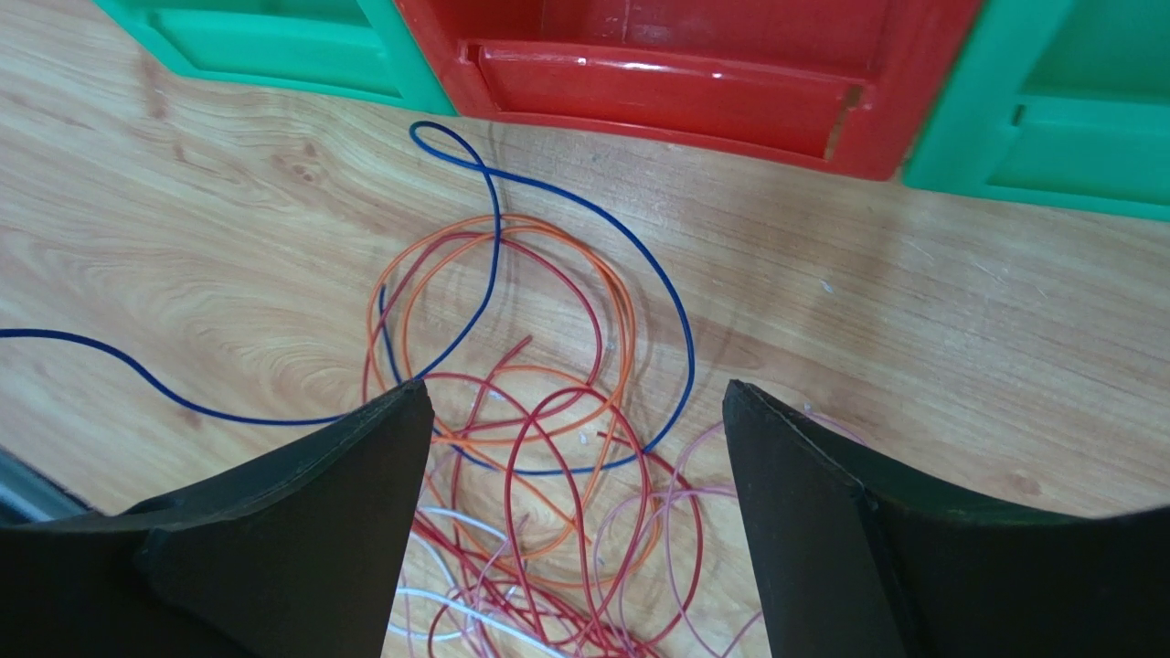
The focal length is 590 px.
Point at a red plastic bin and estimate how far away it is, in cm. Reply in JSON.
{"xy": [790, 80], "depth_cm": 12.8}
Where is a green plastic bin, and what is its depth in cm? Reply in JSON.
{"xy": [1046, 133], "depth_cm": 11.3}
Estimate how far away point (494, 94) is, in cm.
16.1
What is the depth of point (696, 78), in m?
0.135
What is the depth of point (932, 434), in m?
0.180
